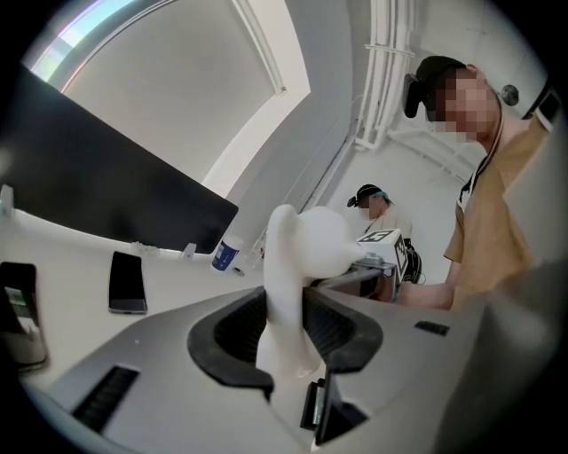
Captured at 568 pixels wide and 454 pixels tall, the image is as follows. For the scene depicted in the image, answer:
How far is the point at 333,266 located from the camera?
0.099m

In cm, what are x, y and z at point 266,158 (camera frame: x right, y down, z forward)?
(-8.1, -33.2, 61.5)

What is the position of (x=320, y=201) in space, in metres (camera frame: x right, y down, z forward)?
(0.479, -0.305, 1.656)

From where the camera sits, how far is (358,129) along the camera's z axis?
1.509 metres

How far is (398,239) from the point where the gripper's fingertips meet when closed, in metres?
0.178

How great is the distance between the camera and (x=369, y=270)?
14.3cm

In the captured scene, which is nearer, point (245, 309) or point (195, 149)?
point (245, 309)

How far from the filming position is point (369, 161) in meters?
1.940

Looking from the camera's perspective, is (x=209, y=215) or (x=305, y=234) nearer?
(x=305, y=234)

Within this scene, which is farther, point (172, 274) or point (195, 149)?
point (195, 149)

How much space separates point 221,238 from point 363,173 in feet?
7.531

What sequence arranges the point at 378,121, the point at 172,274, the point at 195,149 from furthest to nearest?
the point at 378,121 → the point at 195,149 → the point at 172,274

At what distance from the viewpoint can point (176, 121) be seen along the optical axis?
0.348 metres

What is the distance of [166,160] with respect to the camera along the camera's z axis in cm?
39.8

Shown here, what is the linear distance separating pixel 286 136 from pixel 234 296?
807mm

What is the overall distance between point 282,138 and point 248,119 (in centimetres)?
22.4

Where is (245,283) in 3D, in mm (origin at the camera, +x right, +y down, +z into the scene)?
(-158, 243, 523)

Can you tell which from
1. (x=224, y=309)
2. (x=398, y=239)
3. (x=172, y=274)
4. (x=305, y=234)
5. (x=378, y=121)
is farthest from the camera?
(x=378, y=121)

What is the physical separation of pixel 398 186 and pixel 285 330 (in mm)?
2602

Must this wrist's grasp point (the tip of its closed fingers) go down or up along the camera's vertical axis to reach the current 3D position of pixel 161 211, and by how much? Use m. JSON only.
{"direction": "up", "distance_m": 0.091}

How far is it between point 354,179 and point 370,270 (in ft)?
7.308

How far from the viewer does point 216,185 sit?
1.858ft

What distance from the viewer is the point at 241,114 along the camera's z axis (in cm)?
55.4

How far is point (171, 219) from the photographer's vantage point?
31.9 centimetres

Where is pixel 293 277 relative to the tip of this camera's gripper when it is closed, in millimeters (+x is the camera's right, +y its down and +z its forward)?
(-1, -15, -16)

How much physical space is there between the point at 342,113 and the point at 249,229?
1.507 m

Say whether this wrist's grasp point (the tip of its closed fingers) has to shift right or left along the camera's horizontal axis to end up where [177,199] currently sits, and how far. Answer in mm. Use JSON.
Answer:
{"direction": "left", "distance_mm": 298}
